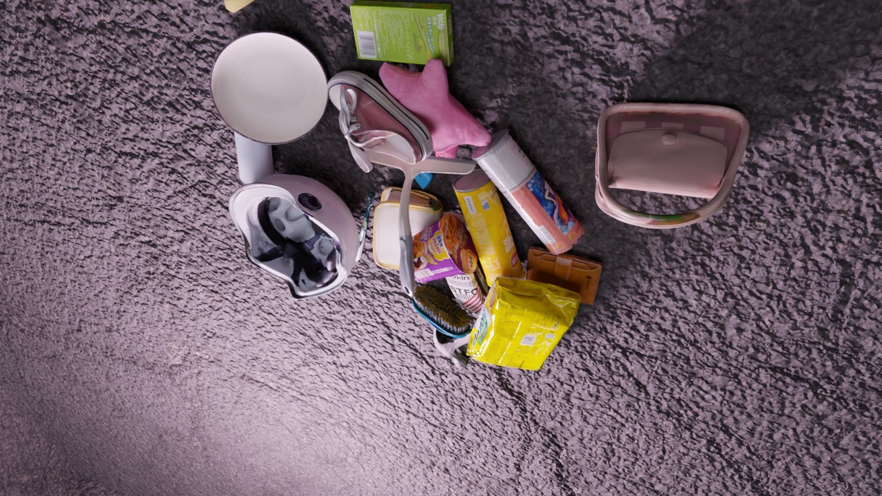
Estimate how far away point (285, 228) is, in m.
1.141
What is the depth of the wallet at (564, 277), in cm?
112.7
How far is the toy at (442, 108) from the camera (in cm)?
99.8
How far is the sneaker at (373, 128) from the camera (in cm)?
99.2
